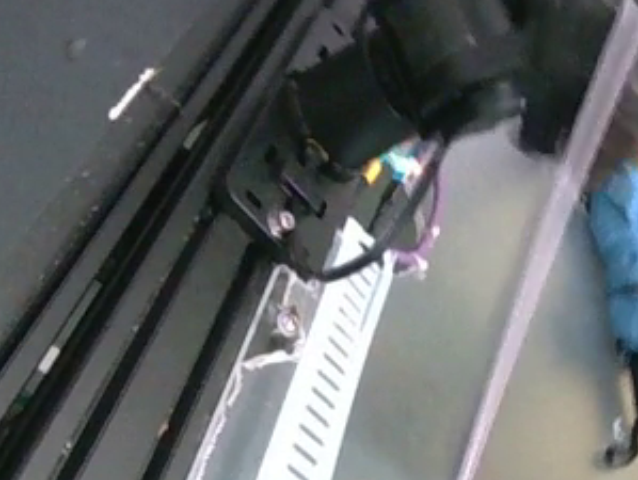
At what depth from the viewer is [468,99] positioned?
1.277 ft

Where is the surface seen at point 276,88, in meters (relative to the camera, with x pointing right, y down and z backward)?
(-0.022, -0.082, -0.462)

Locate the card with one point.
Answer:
(555, 201)

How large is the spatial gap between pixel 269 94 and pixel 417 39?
101 mm

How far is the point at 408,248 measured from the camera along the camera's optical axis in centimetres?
51.0

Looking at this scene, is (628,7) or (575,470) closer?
(628,7)

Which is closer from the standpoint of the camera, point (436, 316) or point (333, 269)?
point (333, 269)

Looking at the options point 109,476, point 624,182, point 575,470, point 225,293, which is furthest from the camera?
point 624,182

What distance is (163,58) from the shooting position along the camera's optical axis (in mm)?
418

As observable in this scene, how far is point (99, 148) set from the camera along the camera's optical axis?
36.6cm

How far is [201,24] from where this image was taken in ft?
1.49

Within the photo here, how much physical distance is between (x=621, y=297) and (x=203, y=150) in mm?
489

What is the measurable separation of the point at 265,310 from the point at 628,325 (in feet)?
1.51

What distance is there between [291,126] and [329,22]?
0.379ft

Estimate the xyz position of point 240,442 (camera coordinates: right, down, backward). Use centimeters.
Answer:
(-3.2, 8.4, -35.1)

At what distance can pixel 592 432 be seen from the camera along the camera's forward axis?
2.084ft

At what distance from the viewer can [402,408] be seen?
453mm

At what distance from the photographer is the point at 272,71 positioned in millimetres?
479
